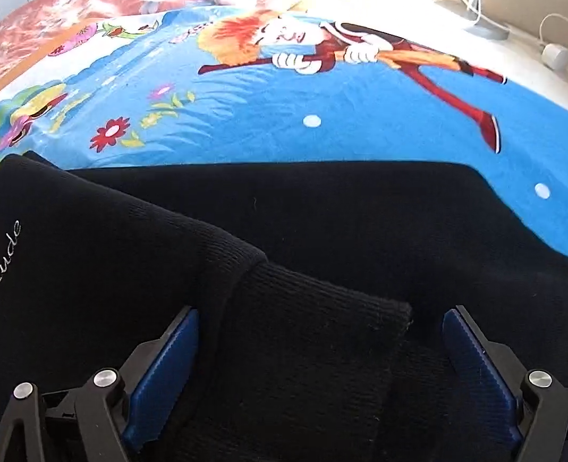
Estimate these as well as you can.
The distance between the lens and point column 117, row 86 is 271 millimetres.
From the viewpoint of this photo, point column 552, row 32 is 385 millimetres away.
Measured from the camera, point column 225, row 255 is 104 millimetres away.
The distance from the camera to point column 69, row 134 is 229 millimetres.
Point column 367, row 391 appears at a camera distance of 81 millimetres.
